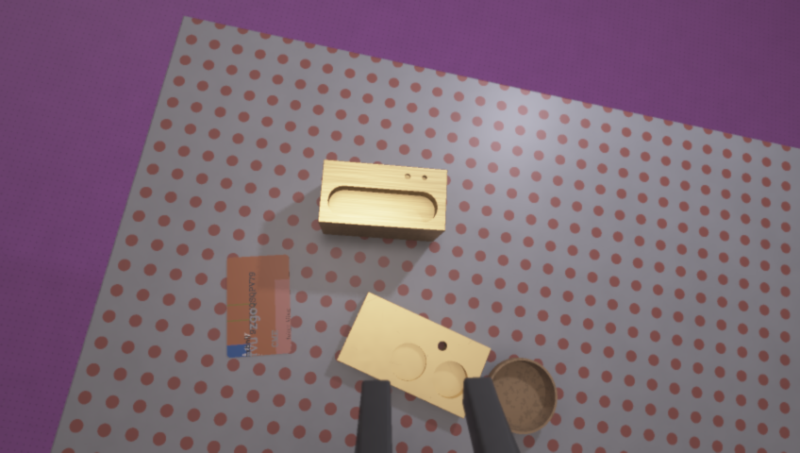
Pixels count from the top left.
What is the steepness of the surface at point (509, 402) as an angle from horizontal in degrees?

0

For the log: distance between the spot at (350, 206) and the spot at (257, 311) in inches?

4.9

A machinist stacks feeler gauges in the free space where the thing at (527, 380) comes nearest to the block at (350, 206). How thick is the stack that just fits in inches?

4.8

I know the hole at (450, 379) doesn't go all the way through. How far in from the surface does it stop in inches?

0.4

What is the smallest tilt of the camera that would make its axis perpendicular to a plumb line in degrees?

78

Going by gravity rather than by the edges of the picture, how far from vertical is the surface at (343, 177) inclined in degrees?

90

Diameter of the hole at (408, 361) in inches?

1.2

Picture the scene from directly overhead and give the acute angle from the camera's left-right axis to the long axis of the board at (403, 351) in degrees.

24

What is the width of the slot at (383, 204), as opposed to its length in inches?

1.0

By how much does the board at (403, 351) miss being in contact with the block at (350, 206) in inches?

2.0

